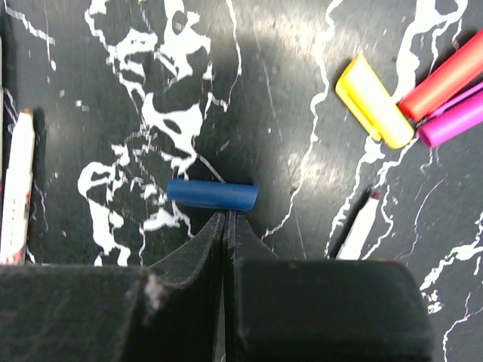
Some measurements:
the blue cap end-to-end length: 1.6 inches.
depth at the blue cap: 5.3 inches.
true width of the blue cap: 0.5 inches.
viewer distance to the red-tipped pen: 5.8 inches.
